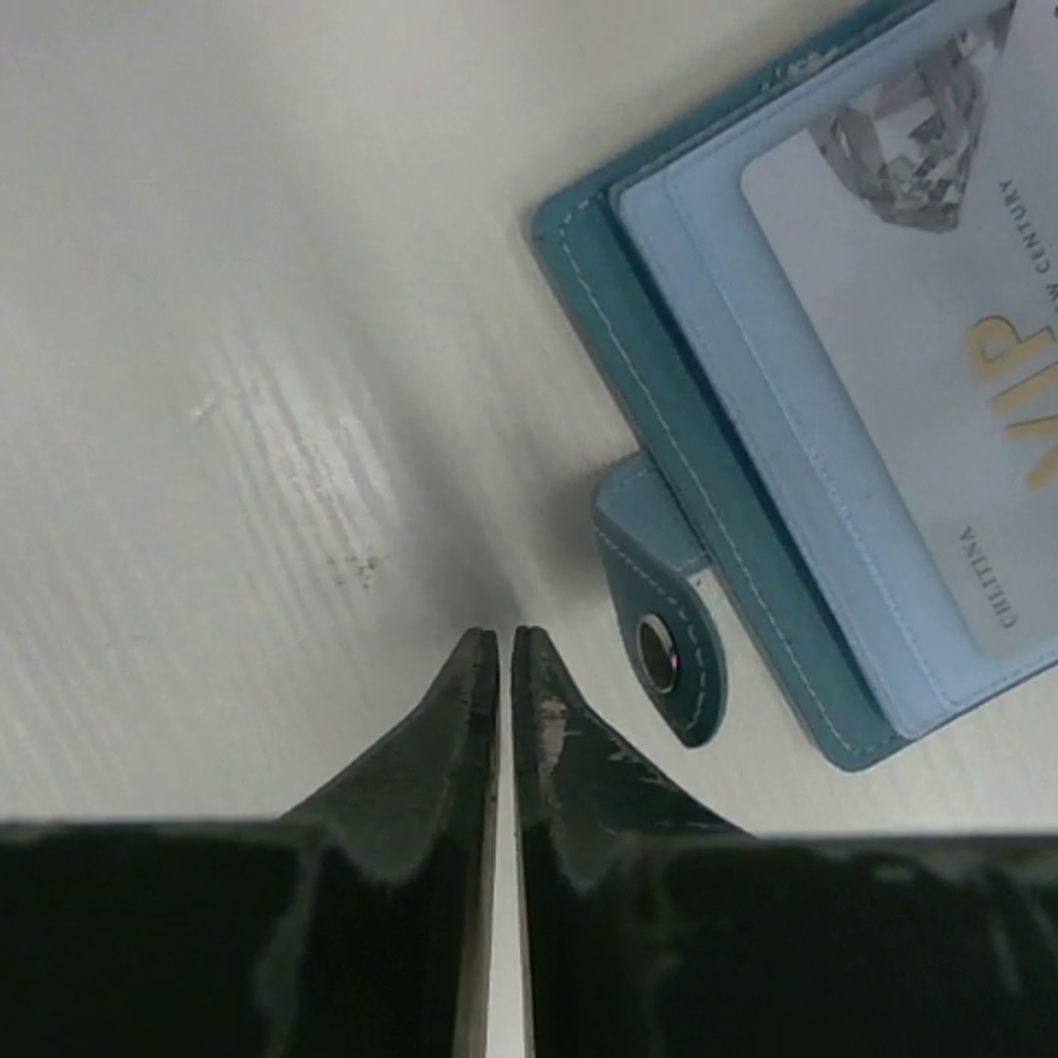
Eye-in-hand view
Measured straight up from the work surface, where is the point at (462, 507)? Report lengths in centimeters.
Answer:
0.0 cm
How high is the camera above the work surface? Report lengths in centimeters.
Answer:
14.7 cm
